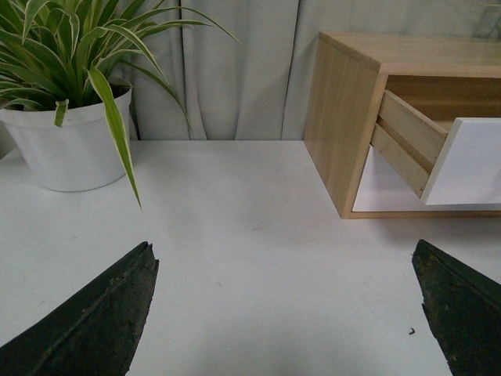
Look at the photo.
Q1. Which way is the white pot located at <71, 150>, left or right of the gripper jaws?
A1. left

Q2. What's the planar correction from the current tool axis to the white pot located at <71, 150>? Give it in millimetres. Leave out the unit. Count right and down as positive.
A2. -251, 93

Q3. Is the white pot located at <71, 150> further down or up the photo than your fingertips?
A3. up

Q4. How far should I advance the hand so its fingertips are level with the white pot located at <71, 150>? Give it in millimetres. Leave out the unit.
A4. 314

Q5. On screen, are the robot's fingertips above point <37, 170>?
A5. no

